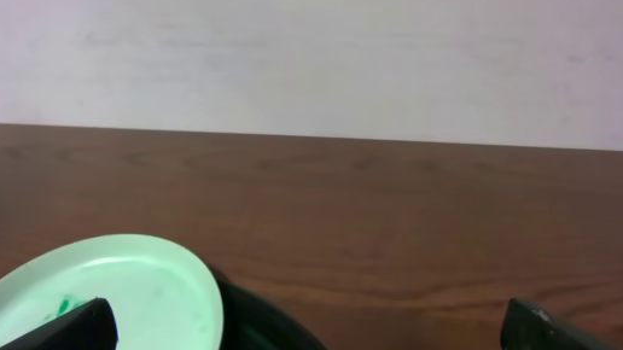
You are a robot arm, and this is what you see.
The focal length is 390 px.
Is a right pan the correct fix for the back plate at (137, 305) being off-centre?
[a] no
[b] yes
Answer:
[a] no
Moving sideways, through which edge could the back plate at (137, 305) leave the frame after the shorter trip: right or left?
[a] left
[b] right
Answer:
[a] left
